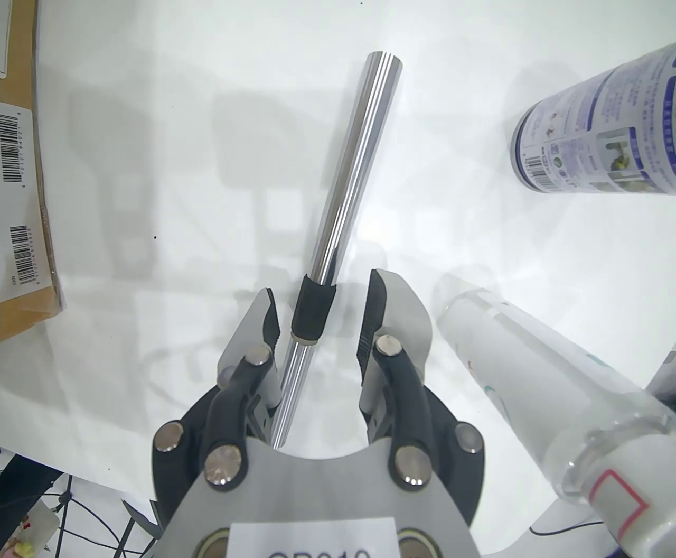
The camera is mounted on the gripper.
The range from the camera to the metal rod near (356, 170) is 12.3 centimetres.
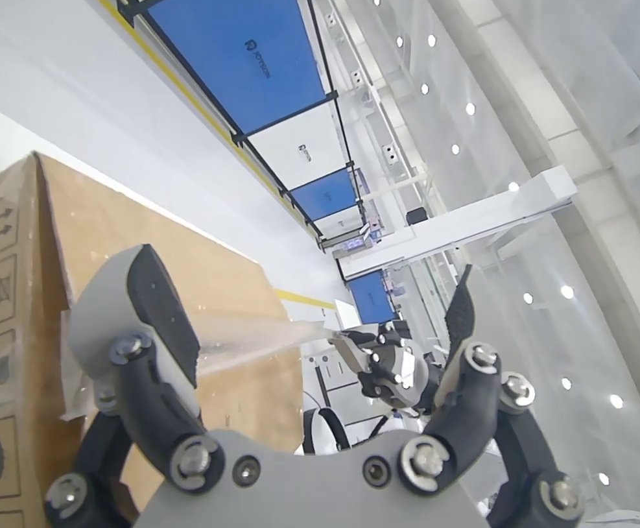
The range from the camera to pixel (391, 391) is 34.9 centimetres.
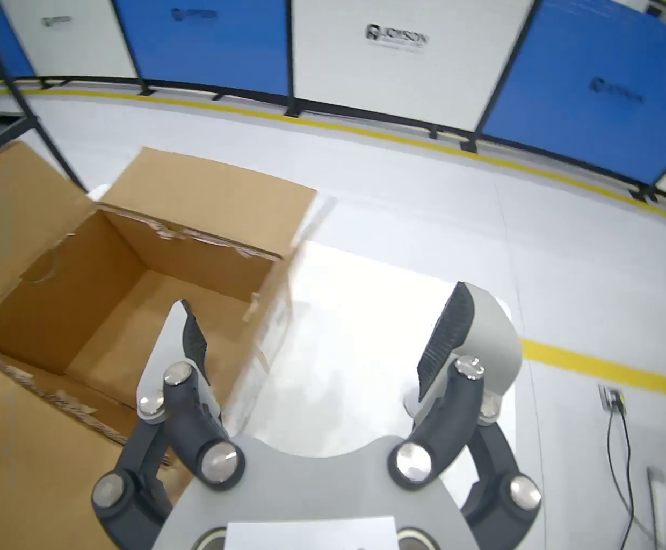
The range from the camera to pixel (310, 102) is 215.4 centimetres.
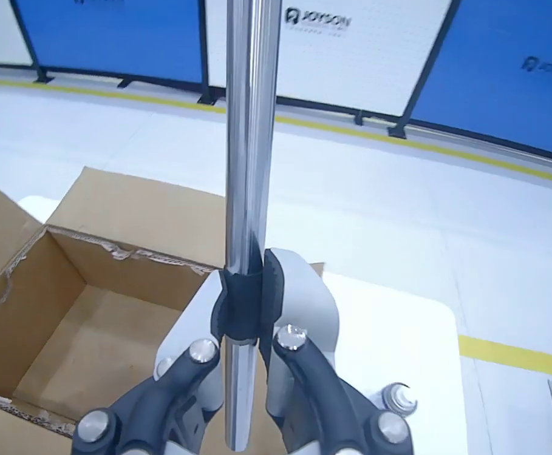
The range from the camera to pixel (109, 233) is 39.2 centimetres.
